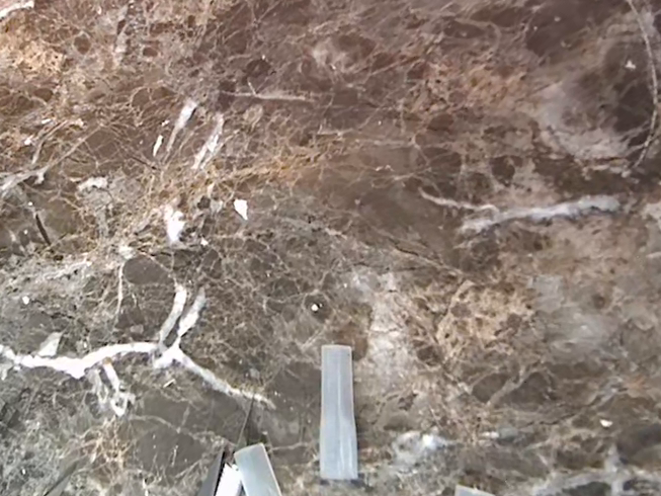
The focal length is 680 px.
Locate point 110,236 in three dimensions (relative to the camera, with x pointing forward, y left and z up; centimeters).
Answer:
(28.5, 9.7, 0.5)

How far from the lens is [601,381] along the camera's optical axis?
0.228m

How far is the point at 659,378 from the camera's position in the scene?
0.734 feet

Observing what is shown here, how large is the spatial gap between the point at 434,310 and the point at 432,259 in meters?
0.016

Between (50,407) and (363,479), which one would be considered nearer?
(363,479)

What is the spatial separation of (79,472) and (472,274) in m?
0.170

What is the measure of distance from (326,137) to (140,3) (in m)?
0.114

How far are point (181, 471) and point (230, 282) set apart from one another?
0.224ft

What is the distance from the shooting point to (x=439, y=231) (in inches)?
9.74

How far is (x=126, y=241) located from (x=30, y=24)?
126 mm

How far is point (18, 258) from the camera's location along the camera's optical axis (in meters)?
0.298

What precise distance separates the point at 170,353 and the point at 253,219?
6.0cm

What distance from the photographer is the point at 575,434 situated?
22.8cm

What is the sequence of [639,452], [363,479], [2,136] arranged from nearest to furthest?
1. [639,452]
2. [363,479]
3. [2,136]

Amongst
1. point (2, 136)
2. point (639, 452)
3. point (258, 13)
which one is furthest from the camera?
point (2, 136)

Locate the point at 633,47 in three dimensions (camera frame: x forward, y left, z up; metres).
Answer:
(0.238, -0.097, 0.063)

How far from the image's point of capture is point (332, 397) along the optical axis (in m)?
0.238

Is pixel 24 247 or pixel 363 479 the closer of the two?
pixel 363 479

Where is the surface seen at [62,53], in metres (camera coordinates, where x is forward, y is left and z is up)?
(0.309, 0.131, 0.088)

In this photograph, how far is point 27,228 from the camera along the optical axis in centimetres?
29.9

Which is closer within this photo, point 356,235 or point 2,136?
point 356,235

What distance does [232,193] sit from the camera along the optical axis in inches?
10.70

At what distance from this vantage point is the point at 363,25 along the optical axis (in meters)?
0.266
